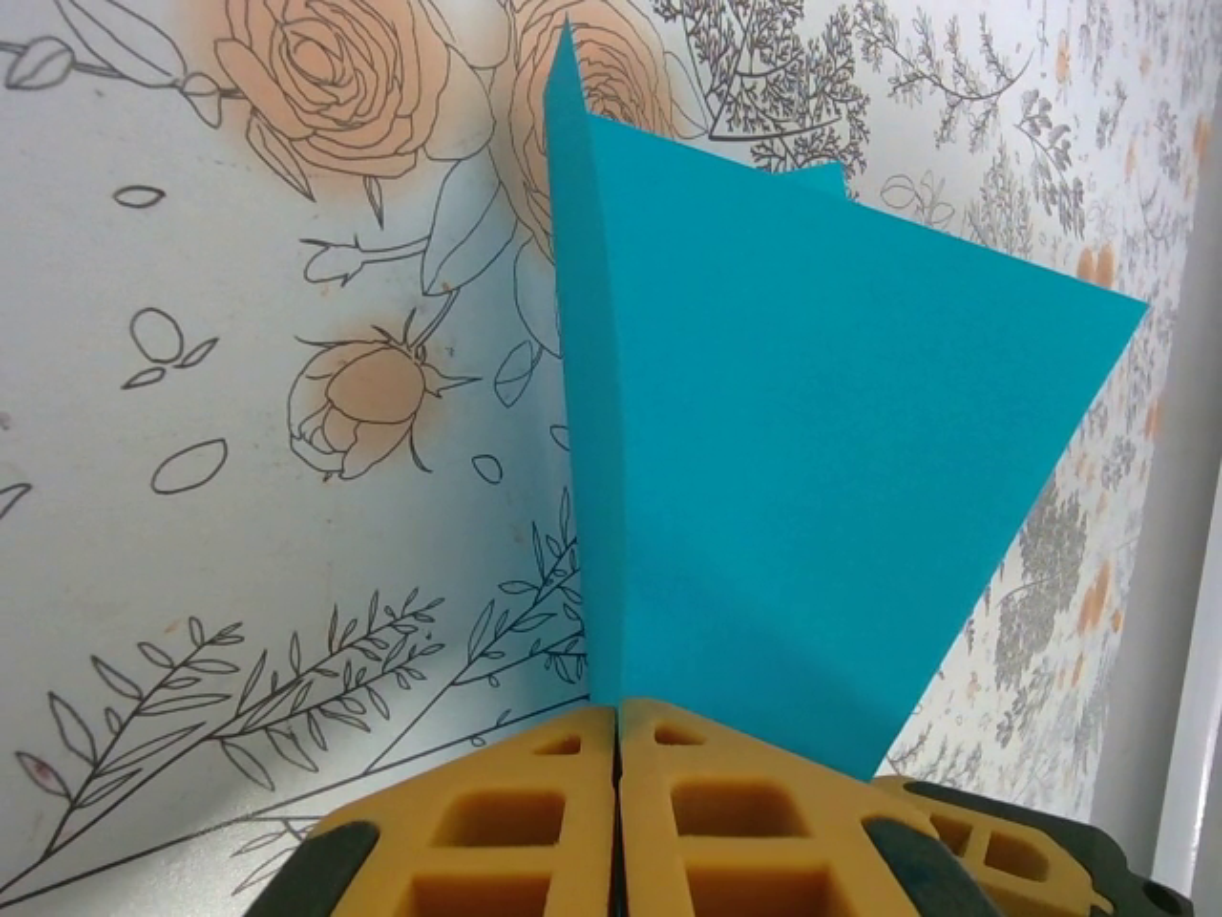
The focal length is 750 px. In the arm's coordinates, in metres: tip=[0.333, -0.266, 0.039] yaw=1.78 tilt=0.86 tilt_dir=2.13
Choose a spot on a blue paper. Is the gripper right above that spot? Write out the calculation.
Blue paper: pixel (829, 396)
Where the gripper would land: (477, 671)
Error right in the picture ≈ 0.033 m
Error up in the picture ≈ 0.040 m
Picture right, in the arm's axes = (cos(yaw), sin(yaw)) = (cos(1.78), sin(1.78)) = (-0.208, 0.978)
Picture up, in the arm's axes = (-sin(yaw), cos(yaw)) = (-0.978, -0.208)
Move = error right * picture right + error up * picture up = 0.033 * (-0.208, 0.978) + 0.040 * (-0.978, -0.208) = (-0.046, 0.024) m
Goal = tip + move = (0.333, -0.266) + (-0.046, 0.024) = (0.287, -0.242) m
Distance to move = sqrt((-0.046)^2 + 0.024^2) = 0.052 m
Lined up (within 0.02 m)? 0.052 >= 0.02, so no
